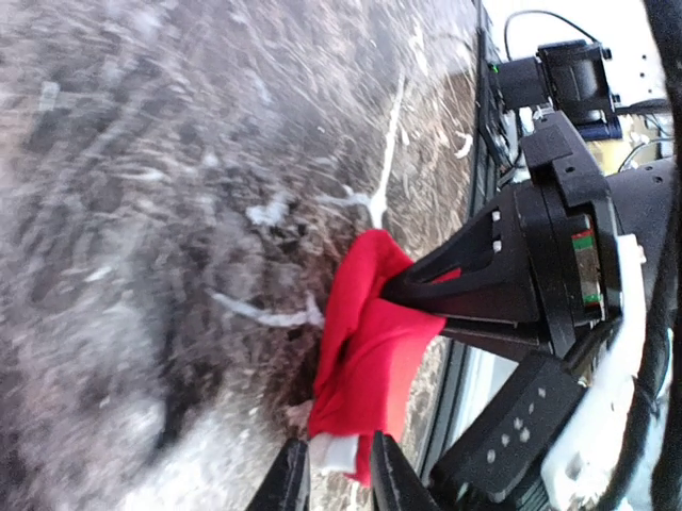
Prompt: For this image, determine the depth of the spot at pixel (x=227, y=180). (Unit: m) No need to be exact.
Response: Estimated at 0.12 m.

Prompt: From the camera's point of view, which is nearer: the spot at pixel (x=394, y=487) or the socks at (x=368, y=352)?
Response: The spot at pixel (x=394, y=487), it seems.

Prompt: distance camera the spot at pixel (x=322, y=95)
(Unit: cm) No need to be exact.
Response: It's roughly 15 cm from the lens.

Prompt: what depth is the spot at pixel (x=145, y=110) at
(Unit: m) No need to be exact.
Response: Looks like 0.09 m.

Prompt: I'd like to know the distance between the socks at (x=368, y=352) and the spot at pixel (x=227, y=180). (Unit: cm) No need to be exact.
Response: 8 cm or so.

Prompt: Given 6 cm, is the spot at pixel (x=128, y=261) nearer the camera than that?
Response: No.

